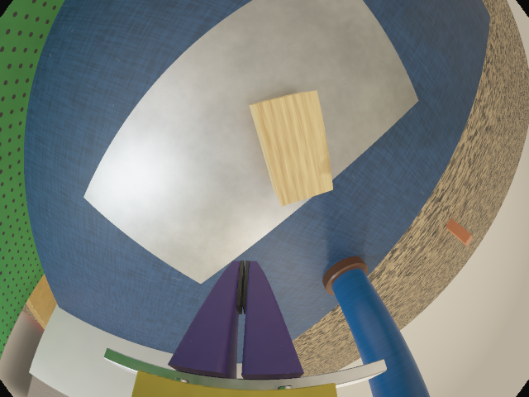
shift to point the fingers at the block (centimetres):
right: 3.9, up: 4.8
end-effector offset to the surface at (52, 146) (centimetres):
left: 28.0, up: 7.7, forward: 9.5
lateral correction for the surface at (107, 53):
left
the surface at (132, 215) offset left or right of the jaws (centimetres):
left: 16.2
